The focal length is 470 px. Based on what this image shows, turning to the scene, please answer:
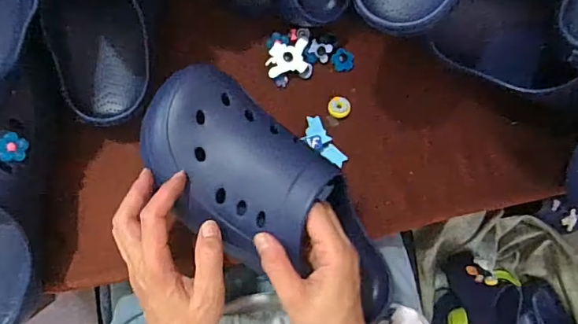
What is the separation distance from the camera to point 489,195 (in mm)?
545

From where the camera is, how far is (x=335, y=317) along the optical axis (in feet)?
1.166

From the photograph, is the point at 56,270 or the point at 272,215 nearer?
the point at 272,215

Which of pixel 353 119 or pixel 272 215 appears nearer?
pixel 272 215

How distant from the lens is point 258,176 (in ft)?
1.261

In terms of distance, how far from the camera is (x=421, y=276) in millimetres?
1036

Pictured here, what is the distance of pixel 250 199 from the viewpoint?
386 millimetres

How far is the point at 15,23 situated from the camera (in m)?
0.382

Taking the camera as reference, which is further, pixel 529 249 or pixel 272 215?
pixel 529 249

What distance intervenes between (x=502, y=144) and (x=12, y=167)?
1.611 feet

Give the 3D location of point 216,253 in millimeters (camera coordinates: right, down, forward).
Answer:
(-55, 69, 358)

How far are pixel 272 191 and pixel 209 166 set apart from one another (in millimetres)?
56

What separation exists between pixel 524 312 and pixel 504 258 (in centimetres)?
14.8

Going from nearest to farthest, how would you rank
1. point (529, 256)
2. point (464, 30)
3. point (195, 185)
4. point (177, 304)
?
point (177, 304)
point (195, 185)
point (464, 30)
point (529, 256)

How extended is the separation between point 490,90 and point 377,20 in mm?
218

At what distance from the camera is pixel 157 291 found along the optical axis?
358 millimetres

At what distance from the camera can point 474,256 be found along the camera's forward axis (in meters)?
1.074

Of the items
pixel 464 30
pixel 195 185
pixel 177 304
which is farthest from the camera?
pixel 464 30

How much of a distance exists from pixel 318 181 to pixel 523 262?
888 mm

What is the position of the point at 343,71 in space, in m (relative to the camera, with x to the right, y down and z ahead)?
(0.062, -0.103, 0.539)

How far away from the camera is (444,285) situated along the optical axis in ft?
3.489

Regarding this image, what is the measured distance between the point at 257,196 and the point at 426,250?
2.429ft

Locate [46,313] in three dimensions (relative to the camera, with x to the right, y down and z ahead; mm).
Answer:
(-557, 347, 1086)
